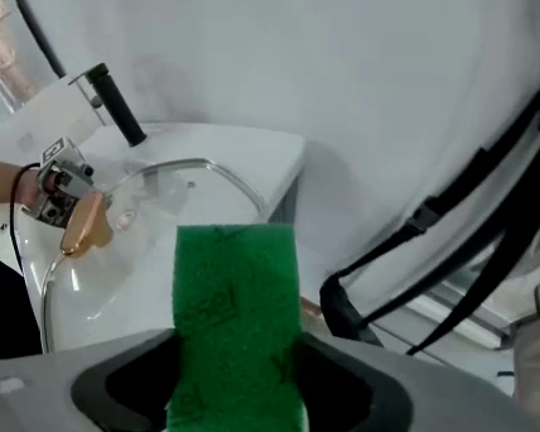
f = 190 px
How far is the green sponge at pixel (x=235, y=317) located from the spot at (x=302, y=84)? 23.9 centimeters
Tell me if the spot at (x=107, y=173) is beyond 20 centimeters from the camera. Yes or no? yes
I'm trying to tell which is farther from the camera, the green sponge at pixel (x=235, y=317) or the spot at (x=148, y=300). the spot at (x=148, y=300)
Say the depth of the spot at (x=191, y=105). 30.1 centimeters
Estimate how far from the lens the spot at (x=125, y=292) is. 15.4 centimeters
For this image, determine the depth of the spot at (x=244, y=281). 10.2 centimeters
